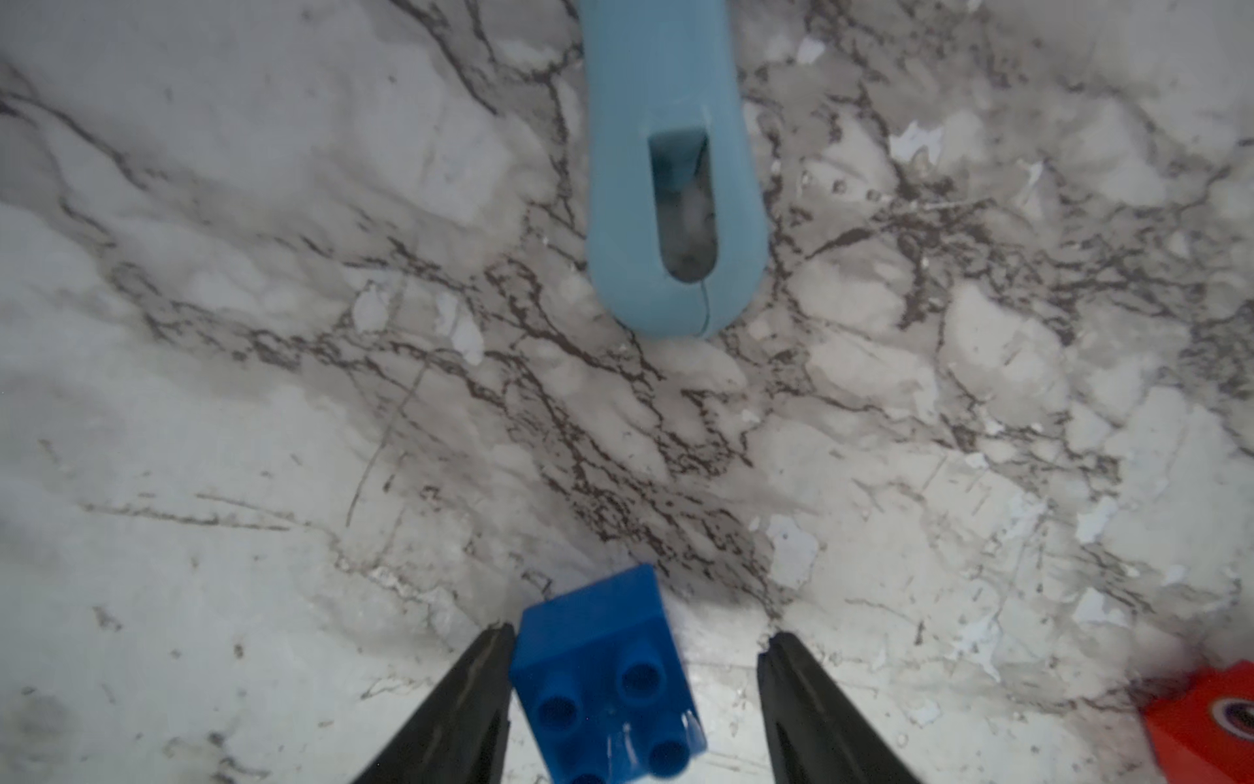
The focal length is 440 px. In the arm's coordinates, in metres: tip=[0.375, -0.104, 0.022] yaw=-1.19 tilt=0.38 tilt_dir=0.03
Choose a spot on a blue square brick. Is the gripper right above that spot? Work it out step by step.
Blue square brick: at (604, 678)
Going straight down, the gripper lands at: (633, 648)
Error right in the image ≈ -0.007 m
Error up in the image ≈ 0.004 m
Image right, in the arm's axes = (cos(yaw), sin(yaw)) = (cos(-1.19), sin(-1.19)) = (0.372, -0.928)
Image up, in the arm's axes = (-sin(yaw), cos(yaw)) = (0.928, 0.372)
Move = error right * image right + error up * image up = -0.007 * (0.372, -0.928) + 0.004 * (0.928, 0.372) = (0.001, 0.008) m
Target = tip + move = (0.375, -0.104) + (0.001, 0.008) = (0.376, -0.096) m
Distance to move = sqrt(0.001^2 + 0.008^2) = 0.008 m
Lined up (within 0.02 m)? 0.008 < 0.02, so yes
